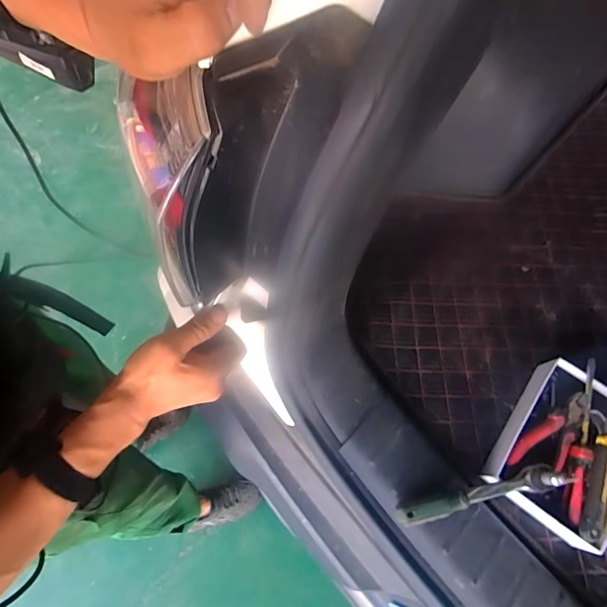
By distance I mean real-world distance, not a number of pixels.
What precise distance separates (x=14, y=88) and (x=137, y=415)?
1.986 meters

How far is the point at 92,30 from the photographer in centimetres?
22.8

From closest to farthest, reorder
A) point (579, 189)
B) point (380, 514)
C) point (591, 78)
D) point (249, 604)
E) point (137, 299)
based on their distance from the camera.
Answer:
point (380, 514), point (591, 78), point (579, 189), point (249, 604), point (137, 299)

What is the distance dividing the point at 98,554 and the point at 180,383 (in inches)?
44.51

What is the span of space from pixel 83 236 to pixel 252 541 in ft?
4.037

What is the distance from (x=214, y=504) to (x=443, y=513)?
32.66 inches

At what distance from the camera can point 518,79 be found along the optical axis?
552 millimetres

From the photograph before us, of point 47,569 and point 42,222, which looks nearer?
point 47,569

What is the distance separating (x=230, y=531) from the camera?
3.729 ft

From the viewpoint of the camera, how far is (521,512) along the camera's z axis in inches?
19.71

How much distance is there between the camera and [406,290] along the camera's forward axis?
60.5 centimetres

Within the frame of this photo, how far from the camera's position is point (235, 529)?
114.1cm

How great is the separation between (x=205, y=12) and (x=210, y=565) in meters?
1.285

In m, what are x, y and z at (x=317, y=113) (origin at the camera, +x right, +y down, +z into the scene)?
(0.008, -0.114, 0.235)

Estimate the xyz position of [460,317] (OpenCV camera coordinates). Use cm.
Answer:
(24.1, 2.2, 59.7)

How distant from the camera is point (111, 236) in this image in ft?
4.821

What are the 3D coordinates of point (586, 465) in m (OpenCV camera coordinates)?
(0.355, 0.204, 0.485)

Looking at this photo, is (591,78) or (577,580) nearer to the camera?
(577,580)

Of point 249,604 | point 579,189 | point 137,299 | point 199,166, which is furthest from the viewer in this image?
point 137,299

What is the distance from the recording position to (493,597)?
43.5cm

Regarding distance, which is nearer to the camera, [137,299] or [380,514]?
[380,514]

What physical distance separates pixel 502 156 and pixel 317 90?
50.9 cm

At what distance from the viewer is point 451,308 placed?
1.974ft
